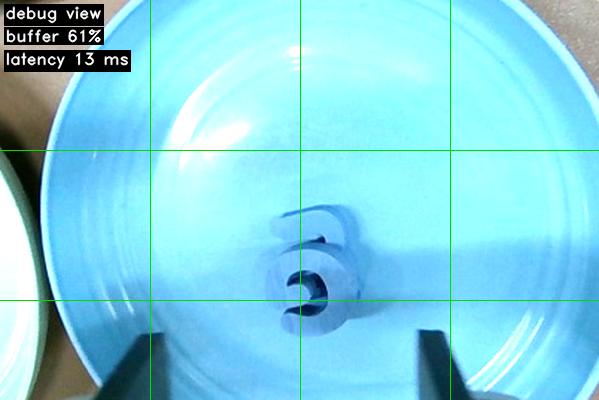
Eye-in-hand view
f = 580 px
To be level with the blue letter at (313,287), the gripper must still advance 3.5 cm.
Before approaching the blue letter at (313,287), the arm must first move 0.6 cm to the right and 0.5 cm up.
